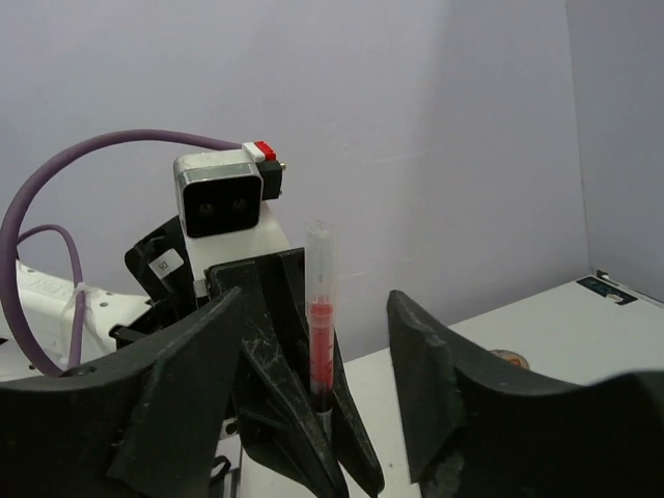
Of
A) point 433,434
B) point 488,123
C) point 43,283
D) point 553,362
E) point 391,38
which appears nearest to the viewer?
point 433,434

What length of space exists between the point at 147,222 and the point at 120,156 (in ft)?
0.362

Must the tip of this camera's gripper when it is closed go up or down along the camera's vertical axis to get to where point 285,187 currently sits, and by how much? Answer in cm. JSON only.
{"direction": "up", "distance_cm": 13.1}

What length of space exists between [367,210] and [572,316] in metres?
0.391

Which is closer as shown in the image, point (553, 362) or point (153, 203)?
point (553, 362)

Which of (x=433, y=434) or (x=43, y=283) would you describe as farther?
(x=43, y=283)

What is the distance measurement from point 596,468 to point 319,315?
118 millimetres

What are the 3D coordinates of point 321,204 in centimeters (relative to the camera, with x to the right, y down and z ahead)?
(-2.0, -8.7, 70.8)

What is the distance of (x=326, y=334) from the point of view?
15.7 centimetres

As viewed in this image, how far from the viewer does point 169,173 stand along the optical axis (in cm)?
64.9

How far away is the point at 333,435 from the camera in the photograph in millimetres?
184

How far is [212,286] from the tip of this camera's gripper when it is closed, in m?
0.082

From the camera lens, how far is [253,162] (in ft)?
0.715

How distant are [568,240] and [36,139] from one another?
3.096ft

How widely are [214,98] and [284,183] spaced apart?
0.562 feet

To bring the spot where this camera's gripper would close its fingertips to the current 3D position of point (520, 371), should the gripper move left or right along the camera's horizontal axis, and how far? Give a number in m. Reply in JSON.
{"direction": "right", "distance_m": 0.043}

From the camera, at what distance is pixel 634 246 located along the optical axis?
0.695 meters

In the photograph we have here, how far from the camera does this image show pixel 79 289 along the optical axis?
1.157 ft

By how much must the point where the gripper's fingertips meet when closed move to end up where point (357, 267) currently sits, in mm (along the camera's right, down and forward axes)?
(52, 6, 603)

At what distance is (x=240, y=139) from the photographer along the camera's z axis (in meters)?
0.655

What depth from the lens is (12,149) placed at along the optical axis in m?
0.610

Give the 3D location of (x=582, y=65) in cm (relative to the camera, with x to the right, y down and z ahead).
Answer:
(42.2, -31.9, 67.7)

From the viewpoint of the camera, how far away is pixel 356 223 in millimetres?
726

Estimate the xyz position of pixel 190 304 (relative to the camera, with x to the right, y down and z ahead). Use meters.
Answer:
(-0.104, 0.036, 0.296)

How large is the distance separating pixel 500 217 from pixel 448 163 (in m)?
0.150

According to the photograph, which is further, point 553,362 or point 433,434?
point 553,362

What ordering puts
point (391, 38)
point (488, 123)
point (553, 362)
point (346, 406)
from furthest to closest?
point (488, 123) > point (391, 38) > point (553, 362) > point (346, 406)
